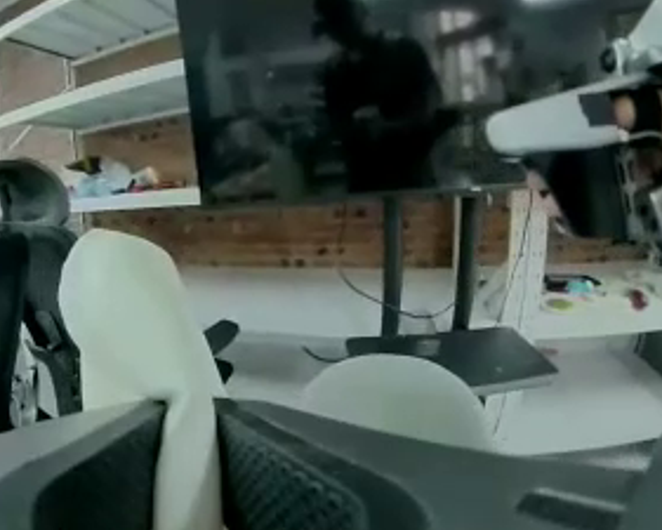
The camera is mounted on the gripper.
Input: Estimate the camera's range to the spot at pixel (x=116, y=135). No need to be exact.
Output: 63 in
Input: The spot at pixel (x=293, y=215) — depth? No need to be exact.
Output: 66 in
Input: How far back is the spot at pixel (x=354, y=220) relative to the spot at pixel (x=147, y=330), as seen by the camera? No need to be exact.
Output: 61 in
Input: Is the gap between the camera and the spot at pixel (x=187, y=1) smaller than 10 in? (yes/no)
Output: No
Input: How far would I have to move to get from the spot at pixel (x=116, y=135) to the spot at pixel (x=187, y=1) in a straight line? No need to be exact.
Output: 52 in
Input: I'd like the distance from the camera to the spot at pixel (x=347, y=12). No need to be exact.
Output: 26 in
